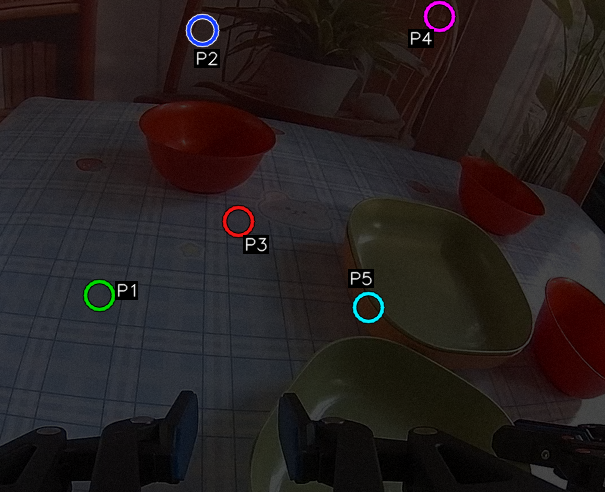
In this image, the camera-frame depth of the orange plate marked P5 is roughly 253 mm.
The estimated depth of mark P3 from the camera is 330 mm.
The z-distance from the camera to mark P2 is 521 mm.
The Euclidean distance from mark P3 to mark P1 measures 128 mm.
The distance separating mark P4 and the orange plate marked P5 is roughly 516 mm.
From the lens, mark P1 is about 235 mm away.
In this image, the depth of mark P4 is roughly 553 mm.
